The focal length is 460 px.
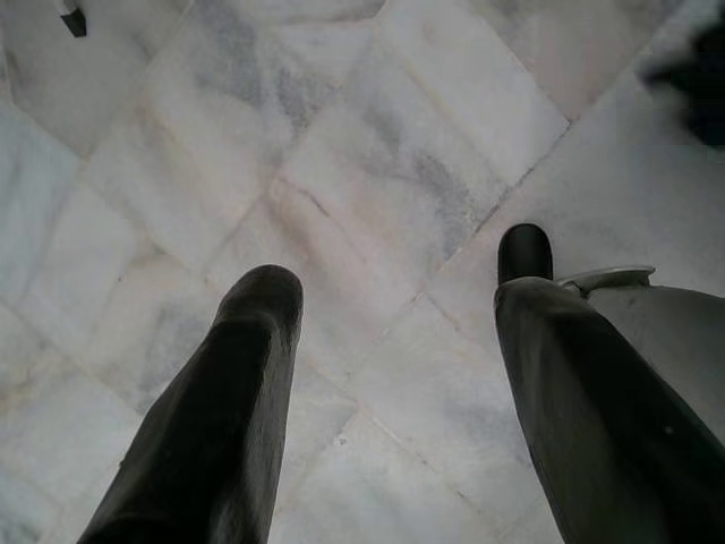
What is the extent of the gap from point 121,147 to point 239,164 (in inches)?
7.73

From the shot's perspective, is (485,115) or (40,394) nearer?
(485,115)

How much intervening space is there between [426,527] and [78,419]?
57.7 centimetres

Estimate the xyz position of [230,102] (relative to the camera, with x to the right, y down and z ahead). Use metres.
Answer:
(-0.202, -0.247, 0.675)

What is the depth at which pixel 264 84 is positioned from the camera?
0.664 meters

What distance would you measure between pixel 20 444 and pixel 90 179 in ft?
1.512

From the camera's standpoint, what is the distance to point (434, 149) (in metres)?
0.630

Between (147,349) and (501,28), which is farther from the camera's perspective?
(147,349)

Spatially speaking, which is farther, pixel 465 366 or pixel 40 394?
pixel 40 394

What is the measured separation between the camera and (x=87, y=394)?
2.433 ft

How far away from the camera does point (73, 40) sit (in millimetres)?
711

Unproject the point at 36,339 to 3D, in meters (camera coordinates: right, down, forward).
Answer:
(-0.542, 0.111, 0.751)

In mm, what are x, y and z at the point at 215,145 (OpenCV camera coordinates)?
(-226, -186, 682)

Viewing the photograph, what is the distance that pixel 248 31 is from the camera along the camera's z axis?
66.4 cm

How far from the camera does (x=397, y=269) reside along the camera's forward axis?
0.650 metres

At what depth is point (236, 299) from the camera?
0.272 feet

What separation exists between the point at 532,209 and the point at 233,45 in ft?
1.587

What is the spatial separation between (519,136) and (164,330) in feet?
1.928

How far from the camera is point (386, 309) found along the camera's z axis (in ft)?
2.154

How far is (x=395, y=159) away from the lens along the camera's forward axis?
2.097 feet

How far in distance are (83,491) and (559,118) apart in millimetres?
931
